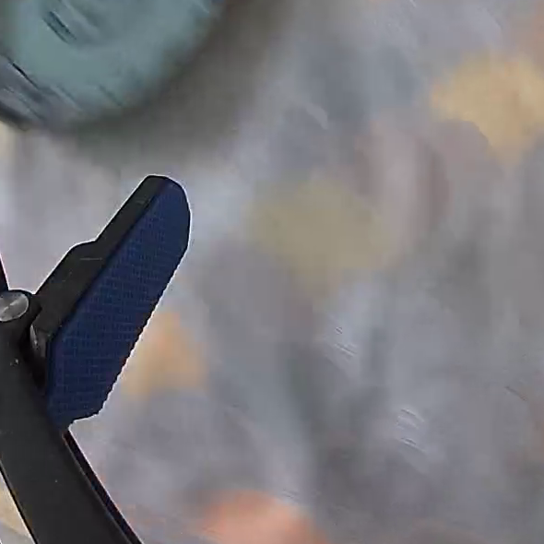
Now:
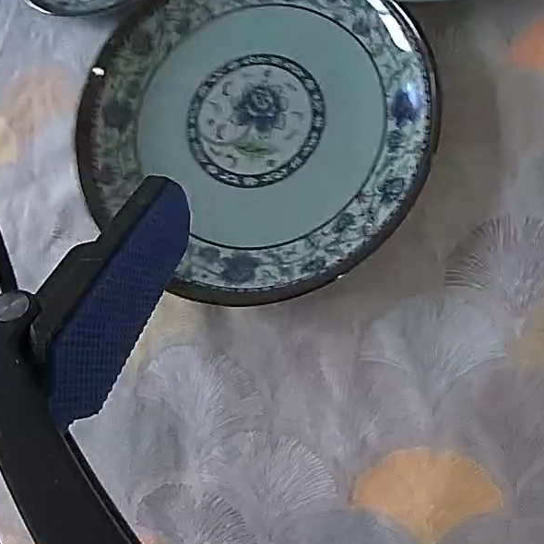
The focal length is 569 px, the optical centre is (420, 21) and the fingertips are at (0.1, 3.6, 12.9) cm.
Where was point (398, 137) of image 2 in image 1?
[195, 9]
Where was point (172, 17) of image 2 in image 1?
out of view
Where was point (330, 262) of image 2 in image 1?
[113, 107]
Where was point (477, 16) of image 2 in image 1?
out of view
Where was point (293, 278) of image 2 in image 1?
[85, 117]
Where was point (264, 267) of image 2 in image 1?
[64, 105]
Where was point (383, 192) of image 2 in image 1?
[167, 53]
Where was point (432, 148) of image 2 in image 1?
[219, 21]
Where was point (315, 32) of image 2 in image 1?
out of view
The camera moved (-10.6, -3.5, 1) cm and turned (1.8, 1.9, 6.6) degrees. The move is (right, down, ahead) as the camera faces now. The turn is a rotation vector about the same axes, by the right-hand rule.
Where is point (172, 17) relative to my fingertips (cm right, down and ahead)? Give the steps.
In image 1: out of view, so can't triangulate
Depth: about 27.9 cm
Right of the camera: about -13.0 cm
Down from the camera: about -0.2 cm
Offset = (right, down, depth) - fingertips = (-13.0, -0.2, 27.9) - (0.1, 3.6, 12.9) = (-13.1, -3.8, 15.0) cm
Between the fingers? no
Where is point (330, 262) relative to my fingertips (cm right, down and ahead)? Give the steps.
In image 1: (113, 107)
Lens distortion: too large to triangulate
Depth: about 20.7 cm
Right of the camera: about -3.5 cm
Down from the camera: about 9.5 cm
Offset = (right, down, depth) - fingertips = (-3.5, 9.5, 20.7) - (0.1, 3.6, 12.9) = (-3.6, 5.9, 7.8) cm
Between the fingers? no
